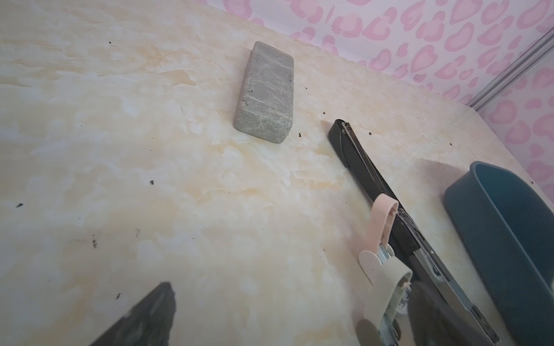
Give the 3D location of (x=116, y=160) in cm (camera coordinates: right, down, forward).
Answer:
(-14.0, -1.1, 22.2)

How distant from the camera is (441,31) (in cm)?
56.6

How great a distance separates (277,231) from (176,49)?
27.1cm

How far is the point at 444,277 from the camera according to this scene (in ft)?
0.820

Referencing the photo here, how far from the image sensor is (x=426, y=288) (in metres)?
0.086

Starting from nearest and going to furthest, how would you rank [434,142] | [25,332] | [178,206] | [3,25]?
[25,332], [178,206], [3,25], [434,142]

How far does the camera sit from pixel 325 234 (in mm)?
263

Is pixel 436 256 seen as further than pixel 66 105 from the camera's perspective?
Yes

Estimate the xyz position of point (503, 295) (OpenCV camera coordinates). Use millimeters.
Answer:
(272, 137, 288)

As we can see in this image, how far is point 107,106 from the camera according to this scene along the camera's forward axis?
0.248m

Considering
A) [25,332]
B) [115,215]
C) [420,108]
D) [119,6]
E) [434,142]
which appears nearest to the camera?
[25,332]

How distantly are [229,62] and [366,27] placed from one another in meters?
0.368

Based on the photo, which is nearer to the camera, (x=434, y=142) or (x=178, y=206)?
(x=178, y=206)

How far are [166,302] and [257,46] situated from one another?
34.2 centimetres

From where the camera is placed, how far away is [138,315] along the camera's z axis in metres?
0.080

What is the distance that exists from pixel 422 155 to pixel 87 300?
0.489 meters

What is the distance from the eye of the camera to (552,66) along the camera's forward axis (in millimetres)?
606

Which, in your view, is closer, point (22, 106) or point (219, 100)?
point (22, 106)

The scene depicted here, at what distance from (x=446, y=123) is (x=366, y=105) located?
0.273 m

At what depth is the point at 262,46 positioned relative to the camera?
1.183 feet

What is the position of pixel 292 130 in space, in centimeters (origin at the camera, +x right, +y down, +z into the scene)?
(2.3, -5.5, 33.6)

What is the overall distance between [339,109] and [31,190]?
1.260 feet

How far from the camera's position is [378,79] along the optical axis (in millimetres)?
563
